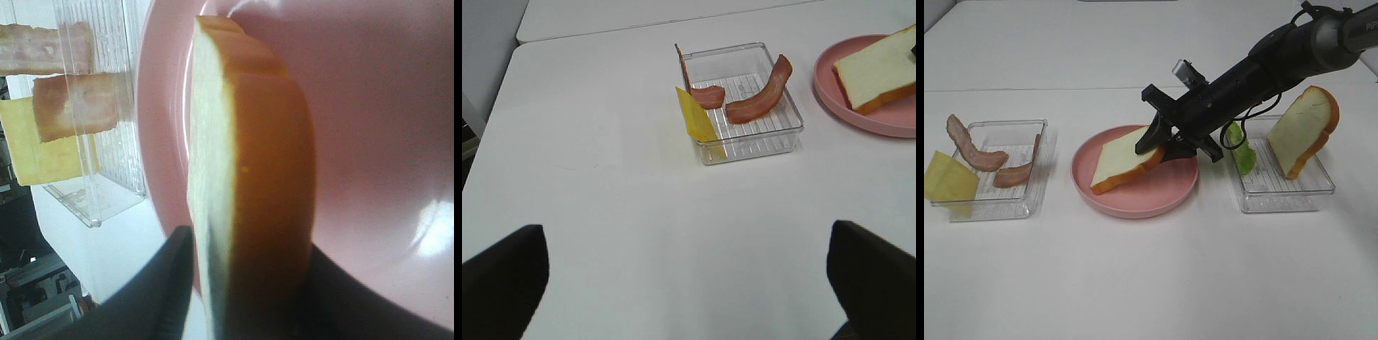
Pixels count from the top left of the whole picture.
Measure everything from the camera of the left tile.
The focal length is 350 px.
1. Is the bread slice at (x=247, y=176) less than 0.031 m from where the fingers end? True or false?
False
